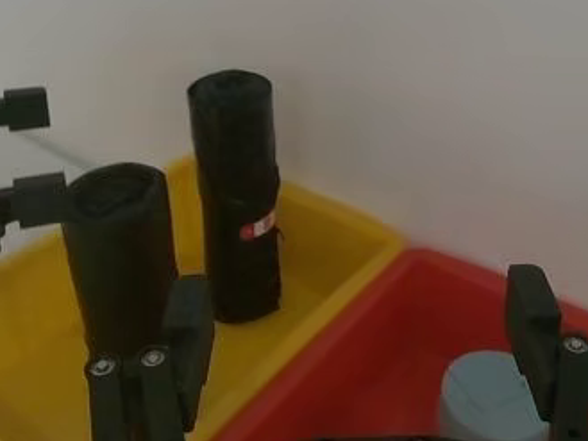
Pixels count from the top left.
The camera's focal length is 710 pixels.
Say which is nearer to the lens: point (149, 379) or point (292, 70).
point (149, 379)
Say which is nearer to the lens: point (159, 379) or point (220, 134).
point (159, 379)
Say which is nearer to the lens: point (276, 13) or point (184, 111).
point (276, 13)
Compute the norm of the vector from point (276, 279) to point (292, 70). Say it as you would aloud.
five inches
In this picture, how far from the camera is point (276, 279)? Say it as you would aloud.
eighteen inches
